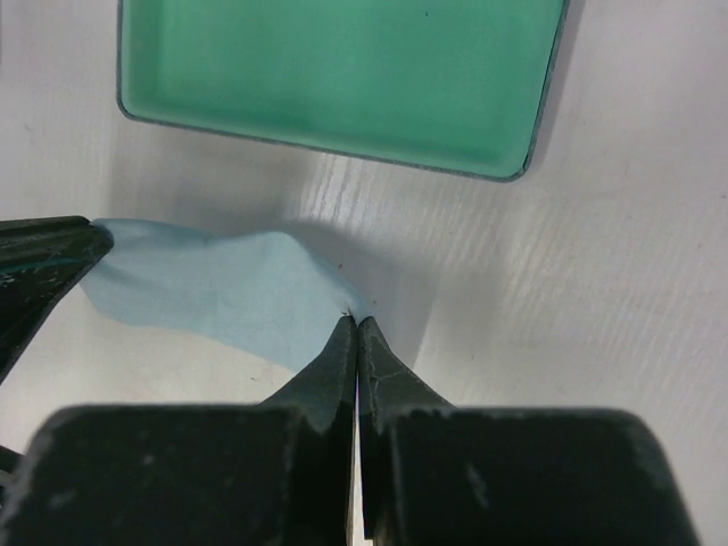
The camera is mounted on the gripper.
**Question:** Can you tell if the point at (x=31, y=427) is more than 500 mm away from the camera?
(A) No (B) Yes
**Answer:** A

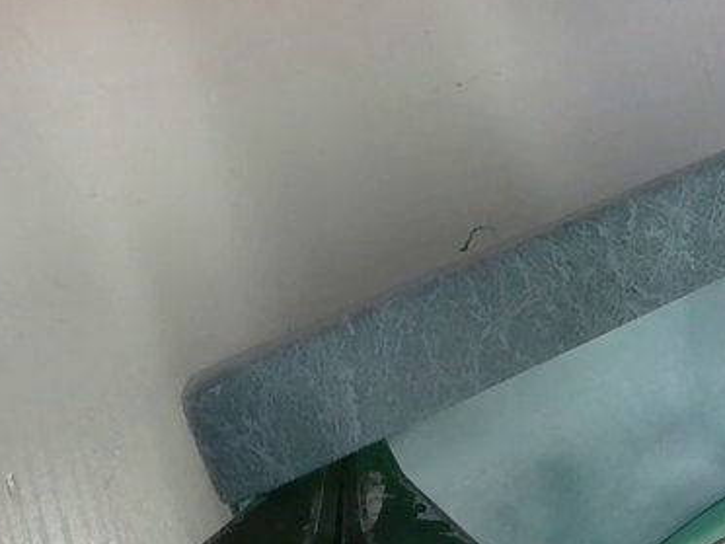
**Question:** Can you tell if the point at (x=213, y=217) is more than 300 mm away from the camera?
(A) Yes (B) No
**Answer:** B

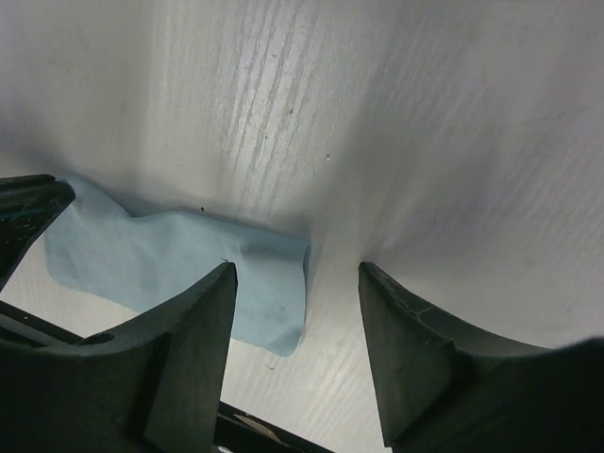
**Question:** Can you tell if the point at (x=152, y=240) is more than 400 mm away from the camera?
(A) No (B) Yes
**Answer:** A

